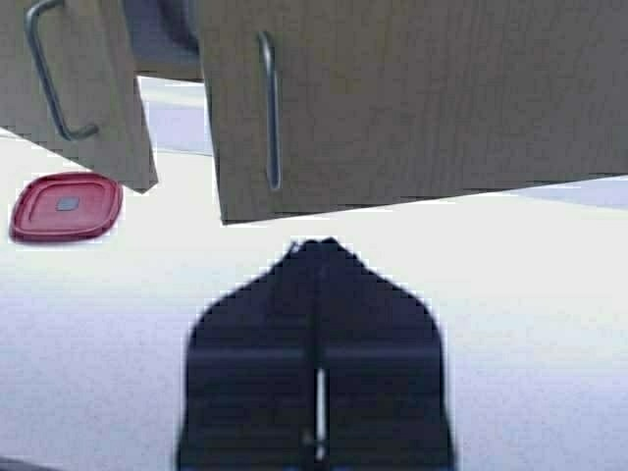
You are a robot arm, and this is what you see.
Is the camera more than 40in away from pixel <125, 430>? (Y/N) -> N
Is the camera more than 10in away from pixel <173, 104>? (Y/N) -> Y
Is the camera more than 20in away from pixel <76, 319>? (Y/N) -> Y
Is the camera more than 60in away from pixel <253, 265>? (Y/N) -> N
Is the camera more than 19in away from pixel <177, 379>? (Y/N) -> Y
